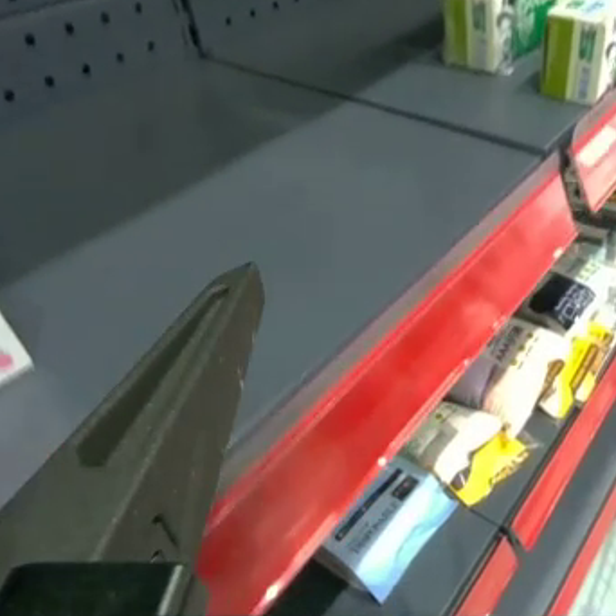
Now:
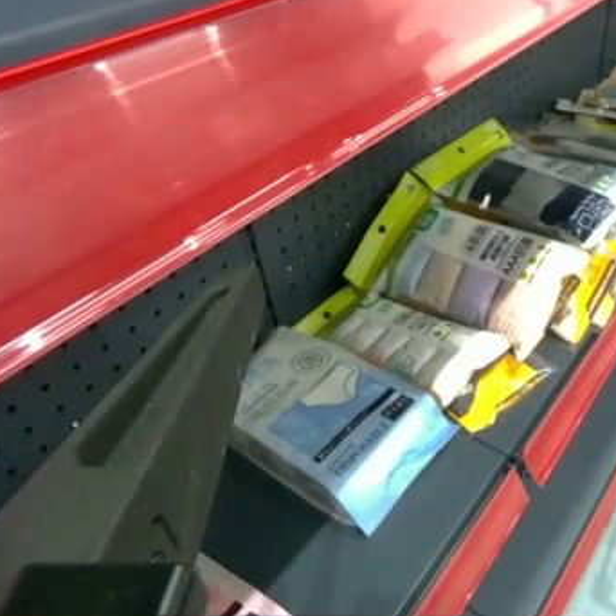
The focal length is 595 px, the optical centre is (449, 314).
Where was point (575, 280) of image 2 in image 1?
[560, 363]
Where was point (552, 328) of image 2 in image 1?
[539, 405]
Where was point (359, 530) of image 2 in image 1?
[373, 598]
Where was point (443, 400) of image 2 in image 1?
[444, 479]
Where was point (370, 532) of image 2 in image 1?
[382, 600]
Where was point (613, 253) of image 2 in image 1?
[593, 336]
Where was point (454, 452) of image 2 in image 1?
[454, 525]
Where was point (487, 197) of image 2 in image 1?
hidden
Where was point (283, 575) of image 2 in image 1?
out of view
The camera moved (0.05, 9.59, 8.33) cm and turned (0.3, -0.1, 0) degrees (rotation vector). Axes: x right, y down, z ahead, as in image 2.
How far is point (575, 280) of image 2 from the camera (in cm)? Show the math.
Same point in image 1: (560, 363)
Lens distortion: small
With the camera's turn undone = (560, 363) rotated by (-0.3, 0.1, 0) degrees = (561, 366)
Parallax in y = 366 − 280 = 86 px
Pixels from centre = 366 − 314 = 52 px
Depth = (focal length × move down − pixels from centre × move ahead) / parallax = (595 × 9.59 − 52 × 8.33) / 86 = (5706.05 − 433.16) / 86 = 5272.89 / 86 = 61.3 cm
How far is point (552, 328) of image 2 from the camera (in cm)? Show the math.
Same point in image 1: (539, 405)
Lens distortion: small
With the camera's turn undone = (539, 405) rotated by (-0.3, 0.1, 0) degrees = (540, 408)
Parallax in y = 408 − 328 = 80 px
Pixels from centre = 408 − 314 = 94 px
Depth = (focal length × move down − pixels from centre × move ahead) / parallax = (595 × 9.59 − 94 × 8.33) / 80 = (5706.05 − 783.02) / 80 = 4923.03 / 80 = 61.5 cm
